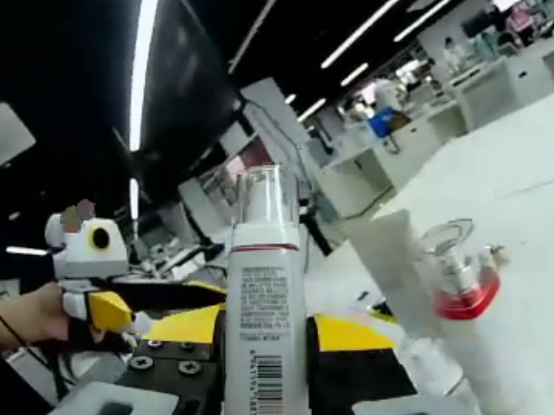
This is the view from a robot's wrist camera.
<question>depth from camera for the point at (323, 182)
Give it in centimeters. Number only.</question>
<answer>420.3</answer>
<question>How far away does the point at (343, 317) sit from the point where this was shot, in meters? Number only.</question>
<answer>0.506</answer>
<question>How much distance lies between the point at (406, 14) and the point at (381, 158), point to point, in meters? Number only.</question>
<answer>3.833</answer>
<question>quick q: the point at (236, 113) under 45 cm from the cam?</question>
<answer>Nope.</answer>
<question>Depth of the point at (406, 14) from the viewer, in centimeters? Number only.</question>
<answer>501.1</answer>
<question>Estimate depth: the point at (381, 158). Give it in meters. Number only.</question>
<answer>3.223</answer>
